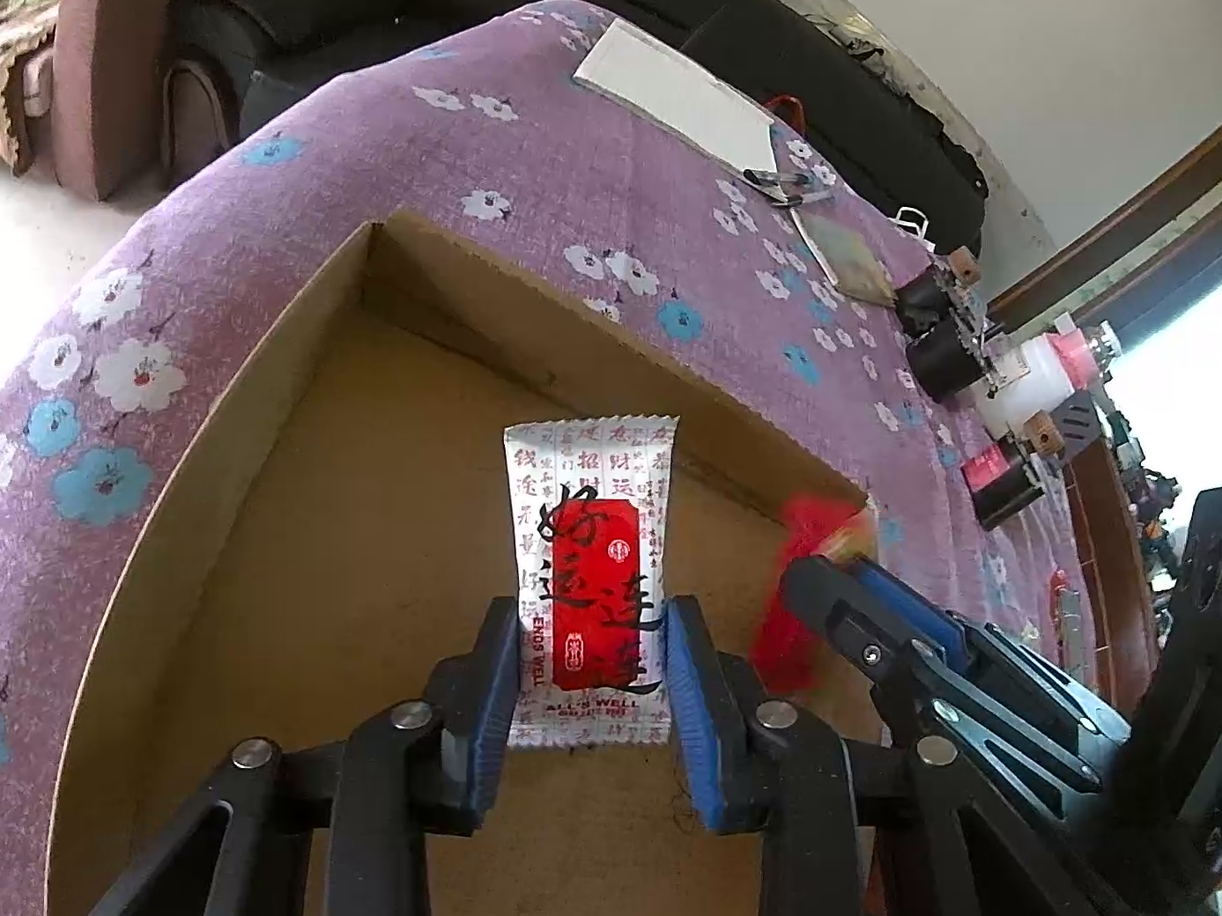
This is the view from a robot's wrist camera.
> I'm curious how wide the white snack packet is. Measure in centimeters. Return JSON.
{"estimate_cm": 3.0}
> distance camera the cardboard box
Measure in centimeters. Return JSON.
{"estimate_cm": 12.4}
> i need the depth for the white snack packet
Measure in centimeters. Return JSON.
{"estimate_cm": 11.3}
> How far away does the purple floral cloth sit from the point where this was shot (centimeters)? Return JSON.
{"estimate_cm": 21.7}
